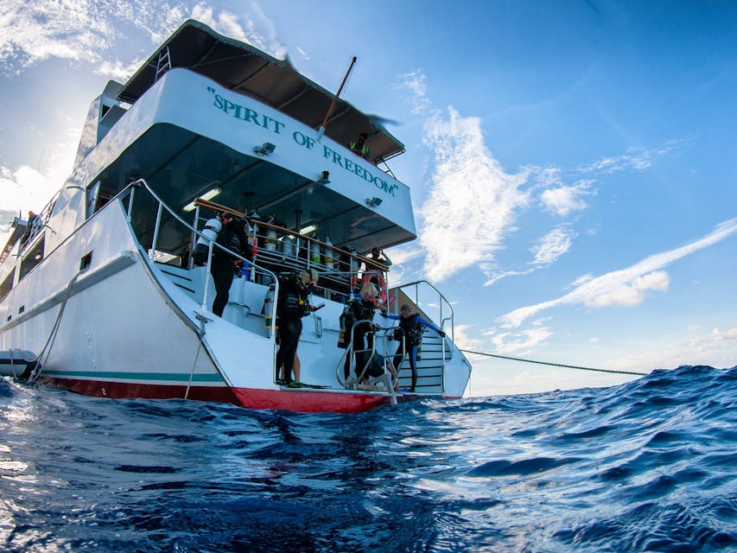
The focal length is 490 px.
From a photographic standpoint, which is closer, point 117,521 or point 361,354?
point 117,521

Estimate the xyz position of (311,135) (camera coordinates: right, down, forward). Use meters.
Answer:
(-1.05, -2.56, 8.81)

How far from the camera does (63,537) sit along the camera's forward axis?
1.36 meters

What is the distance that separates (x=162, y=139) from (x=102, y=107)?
3683mm

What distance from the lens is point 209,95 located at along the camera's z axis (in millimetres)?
7472

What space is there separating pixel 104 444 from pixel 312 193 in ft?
21.7

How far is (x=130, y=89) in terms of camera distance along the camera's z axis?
9.60 m

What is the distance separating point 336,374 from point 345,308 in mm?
1225

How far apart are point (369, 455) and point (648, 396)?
13.4ft

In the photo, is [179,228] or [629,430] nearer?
[629,430]

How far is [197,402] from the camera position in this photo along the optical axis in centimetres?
509

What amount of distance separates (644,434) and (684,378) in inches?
166

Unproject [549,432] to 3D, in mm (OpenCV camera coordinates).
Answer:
(1534, 1334, 4474)

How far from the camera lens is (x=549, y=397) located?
944 centimetres

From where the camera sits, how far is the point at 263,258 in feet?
24.9

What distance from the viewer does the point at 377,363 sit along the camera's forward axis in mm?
7787

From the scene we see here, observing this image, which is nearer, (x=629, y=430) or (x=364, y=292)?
(x=629, y=430)

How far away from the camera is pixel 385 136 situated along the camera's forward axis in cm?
1134

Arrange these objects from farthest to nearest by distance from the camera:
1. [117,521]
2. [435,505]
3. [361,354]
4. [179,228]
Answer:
[179,228], [361,354], [435,505], [117,521]

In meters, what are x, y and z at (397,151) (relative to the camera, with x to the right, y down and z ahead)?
(0.66, -2.98, 11.83)

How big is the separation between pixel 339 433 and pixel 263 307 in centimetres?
289

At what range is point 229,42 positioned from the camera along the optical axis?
27.6 ft

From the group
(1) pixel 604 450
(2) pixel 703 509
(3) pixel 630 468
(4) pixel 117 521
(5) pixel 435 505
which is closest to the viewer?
(4) pixel 117 521
